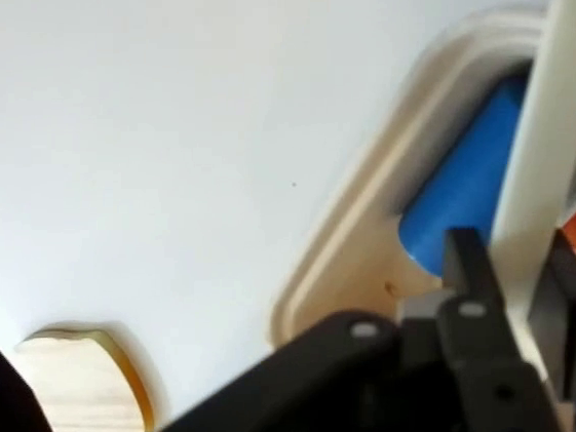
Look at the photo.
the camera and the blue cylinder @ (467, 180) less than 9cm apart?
Nope.

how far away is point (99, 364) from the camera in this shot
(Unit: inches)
14.5in.

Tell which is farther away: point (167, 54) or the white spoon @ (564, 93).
Point (167, 54).

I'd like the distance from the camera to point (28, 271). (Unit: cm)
37.6cm.

